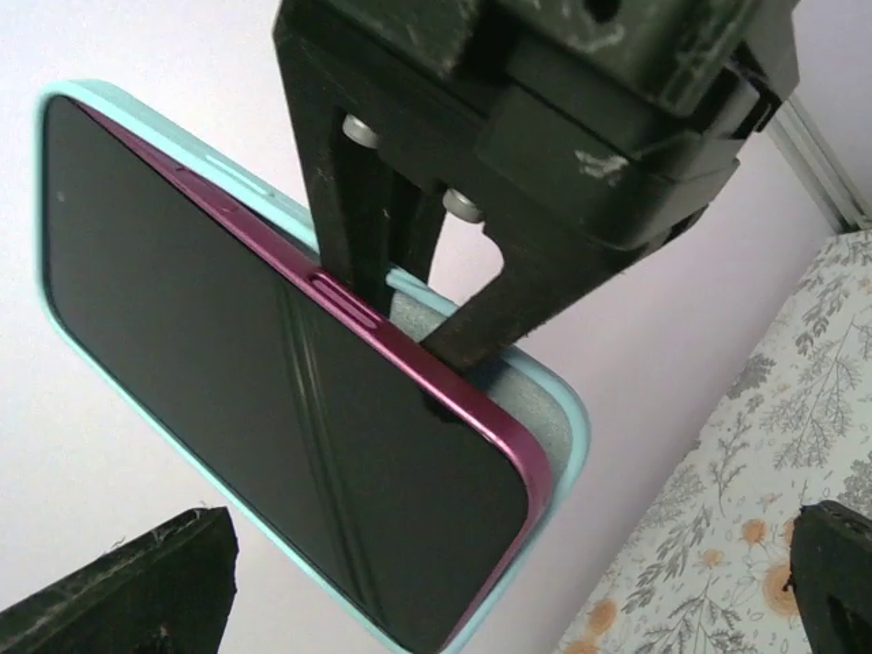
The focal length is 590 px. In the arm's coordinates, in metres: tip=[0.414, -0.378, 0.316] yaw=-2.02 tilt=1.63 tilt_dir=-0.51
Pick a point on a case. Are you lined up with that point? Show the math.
Case: at (560, 416)
Spot straight below the gripper: below the picture
Error right in the picture ≈ 0.015 m
Error up in the picture ≈ 0.019 m
Picture right, in the arm's axes = (cos(yaw), sin(yaw)) = (cos(-2.02), sin(-2.02)) = (-0.434, -0.901)
Picture up, in the arm's axes = (-sin(yaw), cos(yaw)) = (0.901, -0.434)
Move = error right × picture right + error up × picture up = 0.015 × (-0.434, -0.901) + 0.019 × (0.901, -0.434) = (0.011, -0.022) m
Goal = tip + move = (0.414, -0.378) + (0.011, -0.022) = (0.425, -0.400) m
Distance to move = √(0.011² + (-0.022)²) = 0.025 m
Lined up (within 0.02 m)? 0.025 ≥ 0.02, so no
